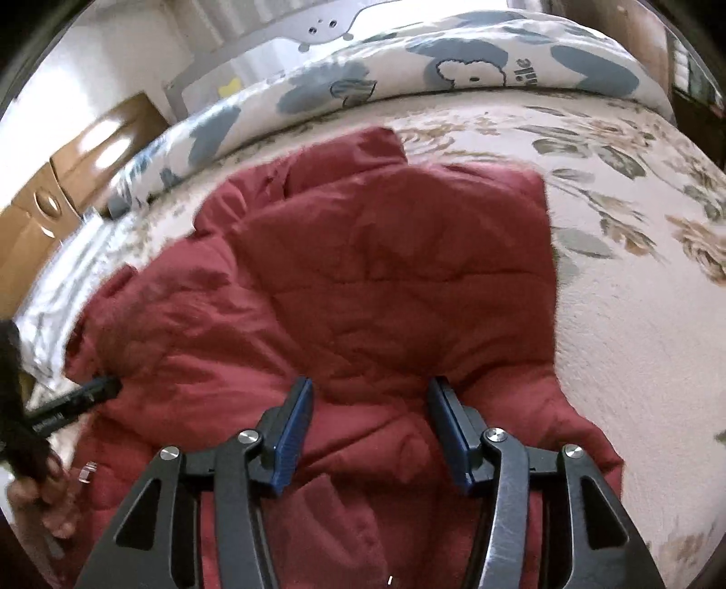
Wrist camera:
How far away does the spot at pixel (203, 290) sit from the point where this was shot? 143 millimetres
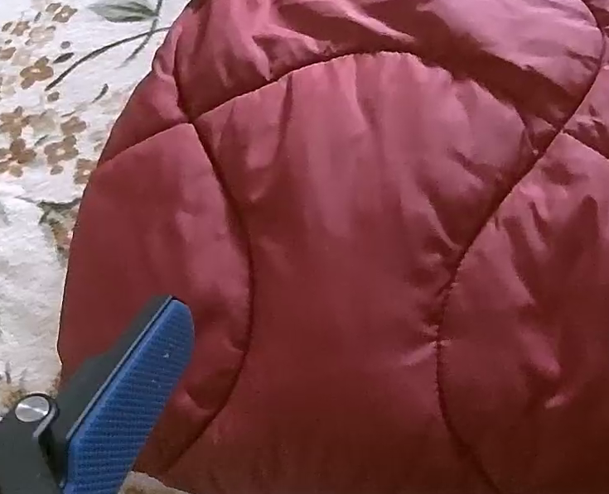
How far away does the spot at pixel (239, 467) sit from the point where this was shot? 161 millimetres
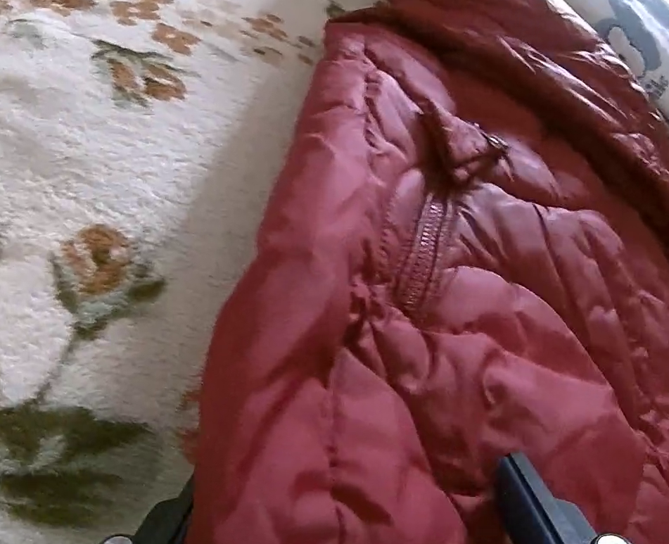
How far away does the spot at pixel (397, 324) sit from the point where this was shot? 129 millimetres
